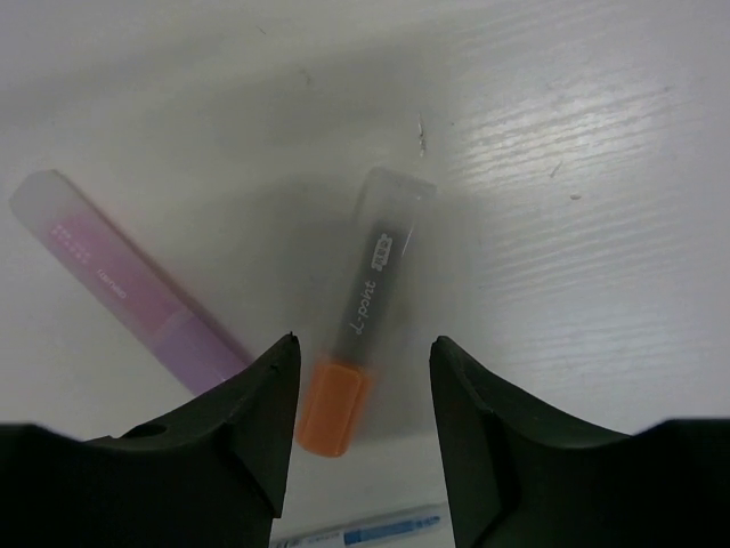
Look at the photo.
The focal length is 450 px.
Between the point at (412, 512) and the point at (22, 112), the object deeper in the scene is the point at (412, 512).
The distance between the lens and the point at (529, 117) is 15 cm.
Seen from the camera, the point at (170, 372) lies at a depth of 19 cm.
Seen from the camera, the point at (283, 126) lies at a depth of 16 cm.
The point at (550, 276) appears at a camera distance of 16 cm.
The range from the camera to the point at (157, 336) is 18 cm.
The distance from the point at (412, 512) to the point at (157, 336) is 13 cm.
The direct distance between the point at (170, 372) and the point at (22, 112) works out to 11 cm.
